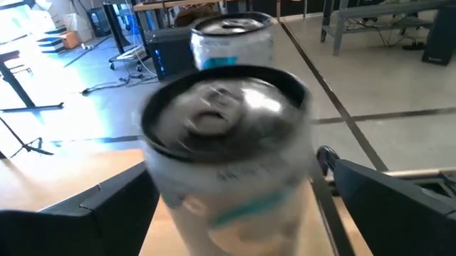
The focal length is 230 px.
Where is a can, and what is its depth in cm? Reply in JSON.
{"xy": [231, 36], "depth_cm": 14.1}
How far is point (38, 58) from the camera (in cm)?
399.7
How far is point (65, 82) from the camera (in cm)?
319.1
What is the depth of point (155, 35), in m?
2.677
